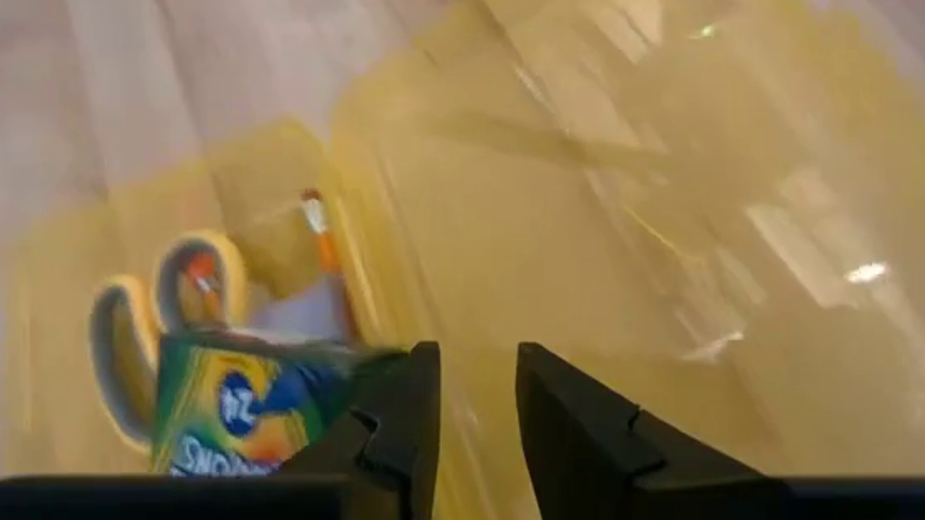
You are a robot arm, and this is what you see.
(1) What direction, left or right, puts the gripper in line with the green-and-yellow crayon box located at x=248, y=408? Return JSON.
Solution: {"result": "left"}
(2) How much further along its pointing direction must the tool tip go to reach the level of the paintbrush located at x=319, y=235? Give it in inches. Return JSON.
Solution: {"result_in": 4.2}
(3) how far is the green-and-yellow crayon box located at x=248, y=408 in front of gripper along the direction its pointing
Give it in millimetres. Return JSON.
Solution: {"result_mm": 25}
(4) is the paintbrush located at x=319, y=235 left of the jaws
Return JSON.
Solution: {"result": true}
